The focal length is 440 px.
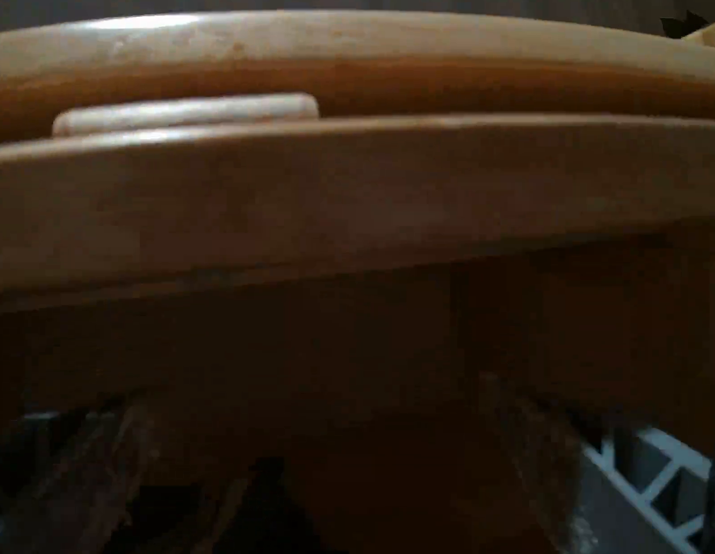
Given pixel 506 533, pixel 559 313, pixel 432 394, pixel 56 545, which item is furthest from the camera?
pixel 432 394

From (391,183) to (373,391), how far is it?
1.148ft

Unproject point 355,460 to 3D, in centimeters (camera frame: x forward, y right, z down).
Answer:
(31.3, -0.1, 13.3)

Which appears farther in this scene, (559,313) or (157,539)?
(559,313)

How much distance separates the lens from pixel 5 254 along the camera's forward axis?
5.1 cm

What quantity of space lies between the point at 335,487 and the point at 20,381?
26.2 centimetres

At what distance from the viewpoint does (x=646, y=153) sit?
2.89 inches

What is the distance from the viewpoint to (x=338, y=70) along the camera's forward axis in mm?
86

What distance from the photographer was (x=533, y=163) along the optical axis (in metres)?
0.068

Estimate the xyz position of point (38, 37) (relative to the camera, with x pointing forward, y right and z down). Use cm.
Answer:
(7.3, -6.2, -4.7)

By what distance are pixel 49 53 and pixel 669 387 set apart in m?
0.254

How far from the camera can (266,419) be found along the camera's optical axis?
1.201ft

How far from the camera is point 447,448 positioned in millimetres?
318

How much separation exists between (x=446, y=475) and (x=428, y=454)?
0.110ft

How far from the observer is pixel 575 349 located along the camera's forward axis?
0.258 m

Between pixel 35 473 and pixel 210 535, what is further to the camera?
pixel 210 535

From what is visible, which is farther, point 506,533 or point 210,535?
point 506,533

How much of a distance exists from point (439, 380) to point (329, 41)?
367 millimetres

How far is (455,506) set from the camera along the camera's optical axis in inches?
9.66

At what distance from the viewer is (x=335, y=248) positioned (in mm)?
63

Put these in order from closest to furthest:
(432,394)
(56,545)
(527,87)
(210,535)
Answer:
(56,545) → (527,87) → (210,535) → (432,394)

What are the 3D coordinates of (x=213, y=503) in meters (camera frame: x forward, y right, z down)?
(0.177, -0.060, 0.096)

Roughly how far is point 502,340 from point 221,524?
0.806 ft
